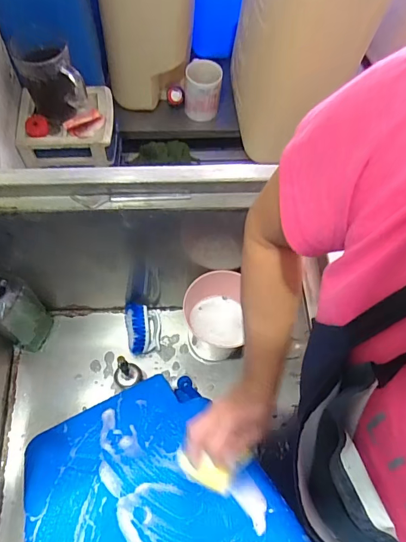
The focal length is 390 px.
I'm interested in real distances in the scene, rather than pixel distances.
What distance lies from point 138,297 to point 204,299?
0.16m

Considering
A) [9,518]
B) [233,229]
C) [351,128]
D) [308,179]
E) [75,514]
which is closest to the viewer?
[351,128]

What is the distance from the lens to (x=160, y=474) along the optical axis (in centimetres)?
50.9

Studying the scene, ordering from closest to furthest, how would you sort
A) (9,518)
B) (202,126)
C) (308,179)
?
(308,179) → (9,518) → (202,126)

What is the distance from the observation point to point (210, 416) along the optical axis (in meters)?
0.49

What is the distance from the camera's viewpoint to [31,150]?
2.330 feet

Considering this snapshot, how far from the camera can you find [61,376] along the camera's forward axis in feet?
2.73

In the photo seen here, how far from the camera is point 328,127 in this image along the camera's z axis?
266 millimetres

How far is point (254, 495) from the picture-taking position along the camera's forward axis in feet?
1.49

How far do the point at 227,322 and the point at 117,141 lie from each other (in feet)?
1.37

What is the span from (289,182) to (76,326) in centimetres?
73.5

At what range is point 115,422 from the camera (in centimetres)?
61.4

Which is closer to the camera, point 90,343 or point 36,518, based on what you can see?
point 36,518

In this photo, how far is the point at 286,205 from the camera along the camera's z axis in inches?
12.65

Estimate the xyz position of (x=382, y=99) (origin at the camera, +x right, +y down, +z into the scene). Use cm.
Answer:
(9.6, -9.2, 22.3)

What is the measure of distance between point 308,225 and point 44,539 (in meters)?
0.50

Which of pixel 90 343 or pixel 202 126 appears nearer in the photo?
pixel 90 343

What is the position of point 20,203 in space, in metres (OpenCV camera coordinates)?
(-0.255, -0.093, 0.545)

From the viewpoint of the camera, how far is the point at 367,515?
0.26 meters

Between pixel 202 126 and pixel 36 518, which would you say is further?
pixel 202 126

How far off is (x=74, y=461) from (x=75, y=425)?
81 mm

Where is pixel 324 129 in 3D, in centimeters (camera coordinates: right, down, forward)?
(7.9, -9.2, 26.9)

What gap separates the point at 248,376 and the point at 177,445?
0.16 metres
